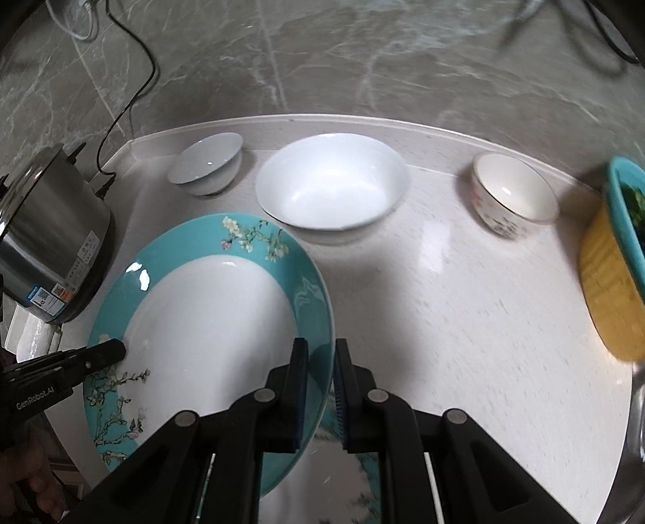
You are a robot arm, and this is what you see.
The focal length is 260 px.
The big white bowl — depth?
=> 34.4 centimetres
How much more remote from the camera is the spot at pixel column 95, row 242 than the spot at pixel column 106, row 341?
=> 12.9 centimetres
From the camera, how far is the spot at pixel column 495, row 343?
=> 20.4 centimetres
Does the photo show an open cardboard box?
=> No
